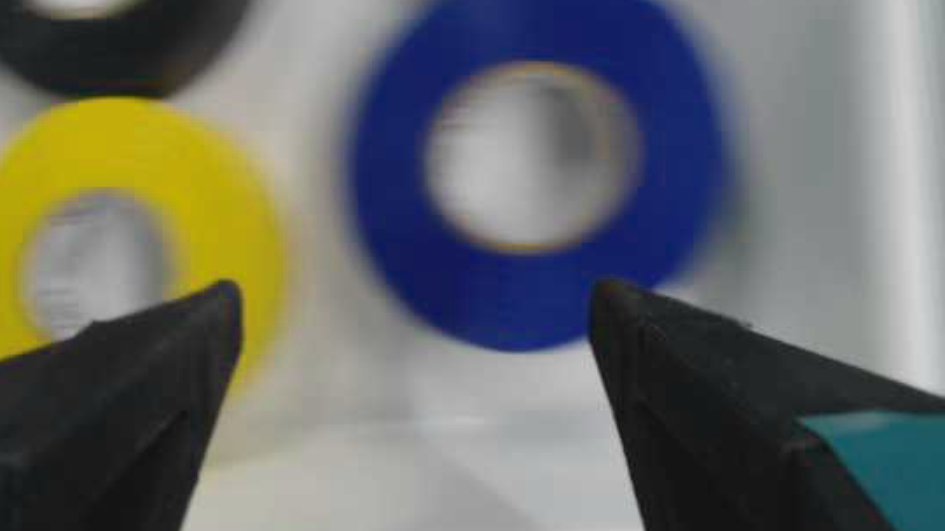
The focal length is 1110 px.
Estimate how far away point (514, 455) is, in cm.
22.0
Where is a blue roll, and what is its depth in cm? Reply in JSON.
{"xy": [533, 149], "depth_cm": 22.5}
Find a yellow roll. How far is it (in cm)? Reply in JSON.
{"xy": [114, 243], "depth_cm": 25.3}
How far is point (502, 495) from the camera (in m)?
0.207
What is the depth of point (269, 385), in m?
0.243
